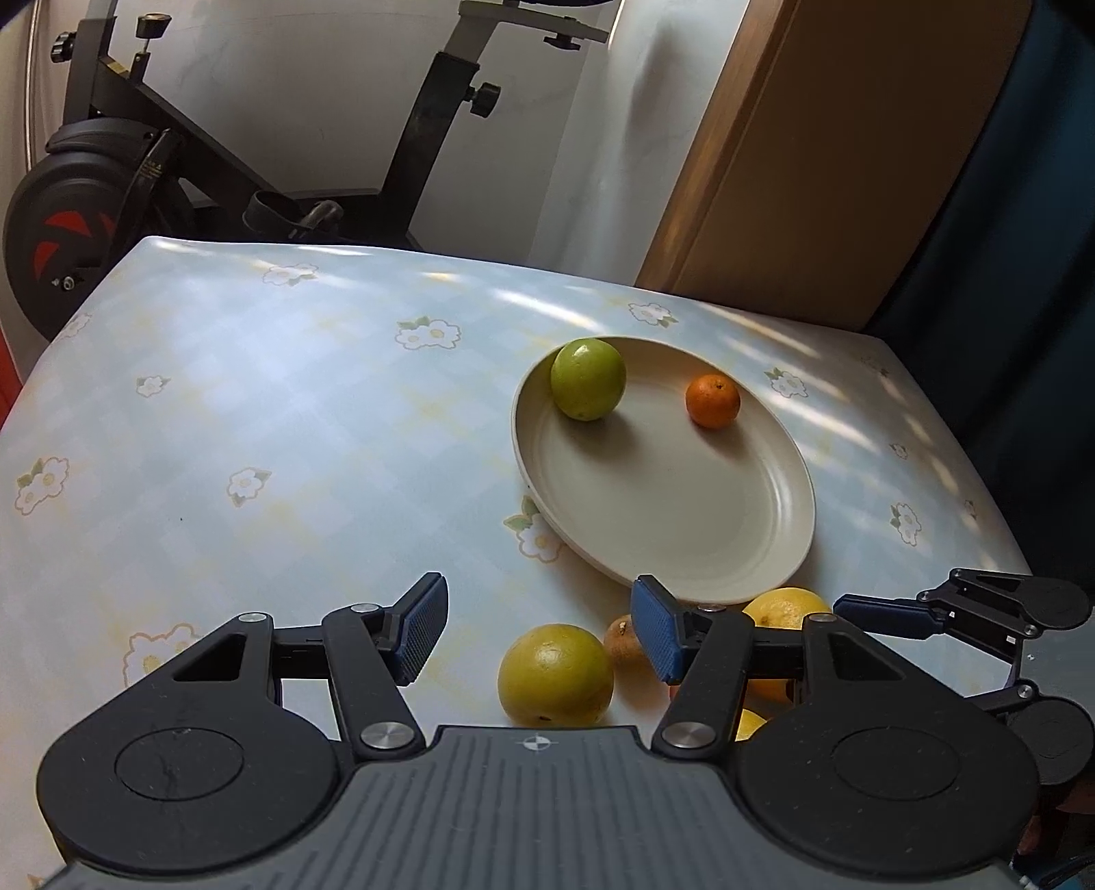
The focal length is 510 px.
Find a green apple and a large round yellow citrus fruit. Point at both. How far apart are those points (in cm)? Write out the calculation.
Green apple: at (587, 369), depth ≈ 29.0 cm
Large round yellow citrus fruit: at (556, 671), depth ≈ 17.6 cm
Difference in the image plane ≈ 13.2 cm
Depth difference = 29.0 - 17.6 = 11.4 cm
Distance = √(difference in the image plane² + depth difference²) = √(13.2² + 11.4²) = 17.4 cm
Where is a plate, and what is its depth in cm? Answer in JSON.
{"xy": [644, 492], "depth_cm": 29.5}
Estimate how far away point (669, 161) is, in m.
0.495
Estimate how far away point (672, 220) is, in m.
0.480
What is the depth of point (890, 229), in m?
0.450
